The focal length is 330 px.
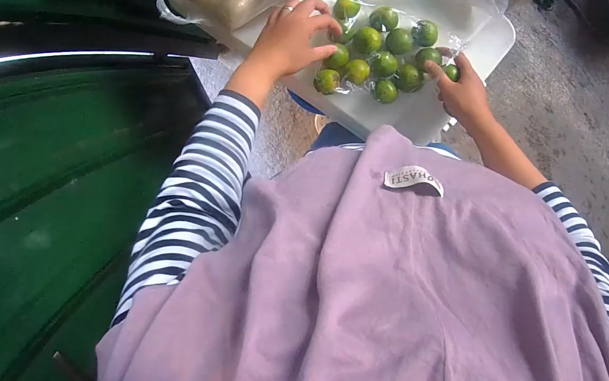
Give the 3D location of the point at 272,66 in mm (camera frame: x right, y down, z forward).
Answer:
(-44, -159, 398)

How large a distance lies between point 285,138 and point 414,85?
0.94 m

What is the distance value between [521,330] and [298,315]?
12.4cm

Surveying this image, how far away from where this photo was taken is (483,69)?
488 mm

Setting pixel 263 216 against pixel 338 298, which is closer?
pixel 338 298

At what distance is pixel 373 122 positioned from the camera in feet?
1.74

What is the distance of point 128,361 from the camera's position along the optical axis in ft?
0.52

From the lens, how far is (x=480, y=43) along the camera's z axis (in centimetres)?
46.6

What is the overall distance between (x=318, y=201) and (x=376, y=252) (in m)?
0.05

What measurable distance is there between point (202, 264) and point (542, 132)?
153.2 cm

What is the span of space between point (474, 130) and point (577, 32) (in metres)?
1.41

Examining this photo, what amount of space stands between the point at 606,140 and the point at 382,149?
1713 mm

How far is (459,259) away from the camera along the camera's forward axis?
18.5cm

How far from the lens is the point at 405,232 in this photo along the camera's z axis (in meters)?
0.20

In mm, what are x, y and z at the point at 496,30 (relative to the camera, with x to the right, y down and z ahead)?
(311, -288, 442)

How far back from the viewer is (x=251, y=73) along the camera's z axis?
39.4cm

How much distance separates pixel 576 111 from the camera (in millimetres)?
1135

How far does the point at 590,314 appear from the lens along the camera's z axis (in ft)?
0.46

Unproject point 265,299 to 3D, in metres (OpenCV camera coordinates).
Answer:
(-0.021, 0.056, 0.164)
